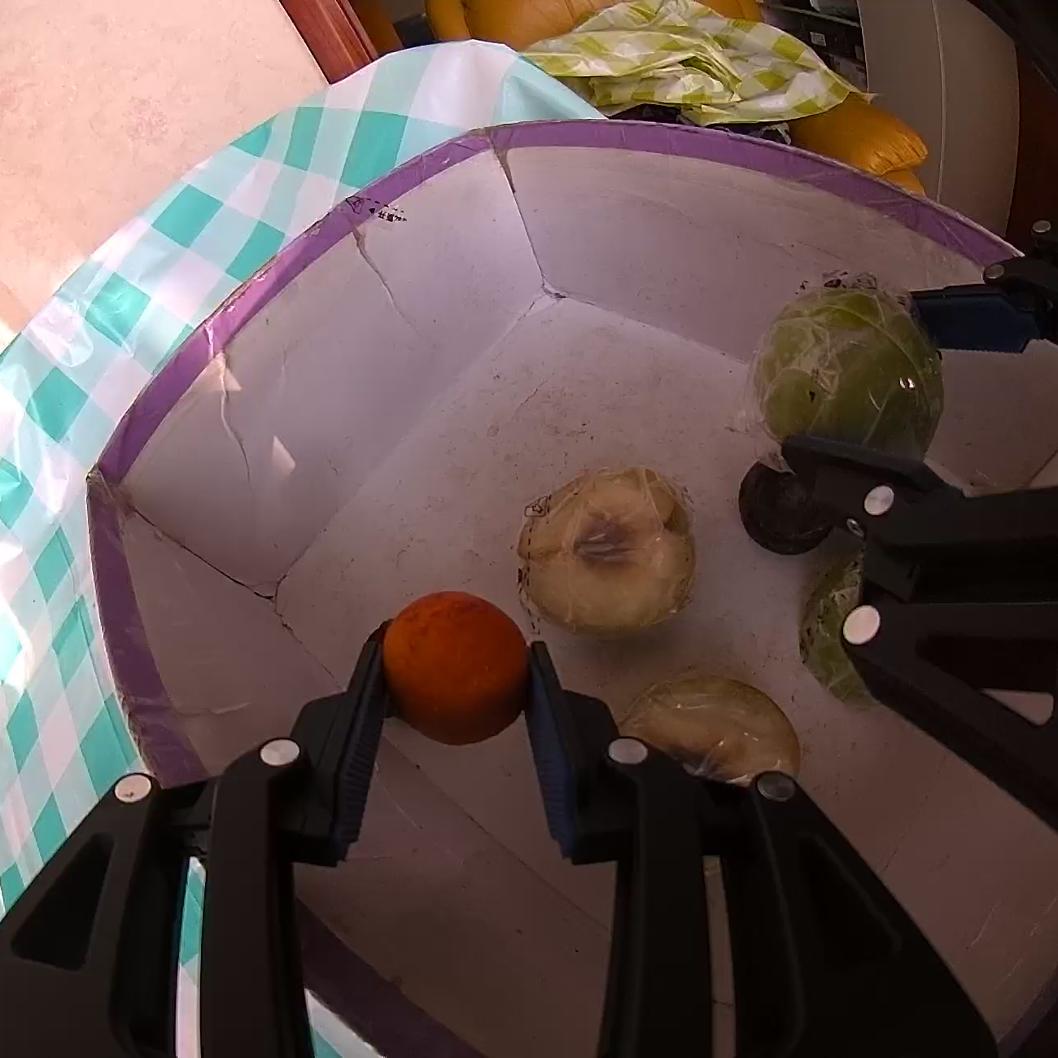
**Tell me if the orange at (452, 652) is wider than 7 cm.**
Nope

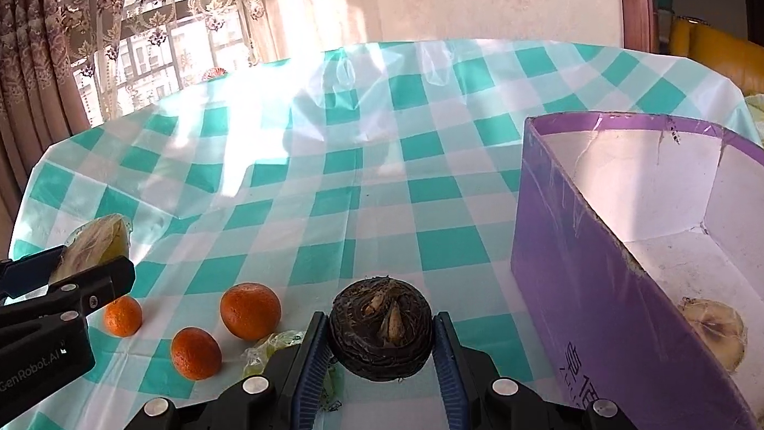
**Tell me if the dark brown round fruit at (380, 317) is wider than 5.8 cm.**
Nope

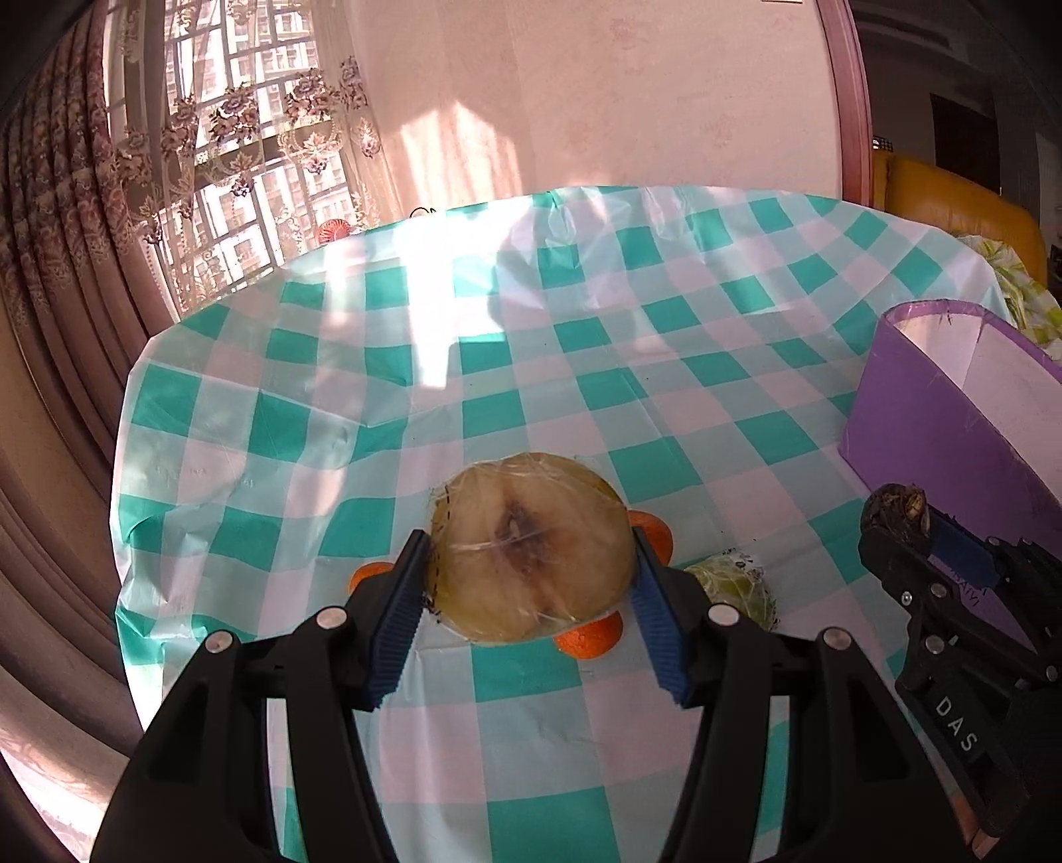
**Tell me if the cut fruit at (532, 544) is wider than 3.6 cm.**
Yep

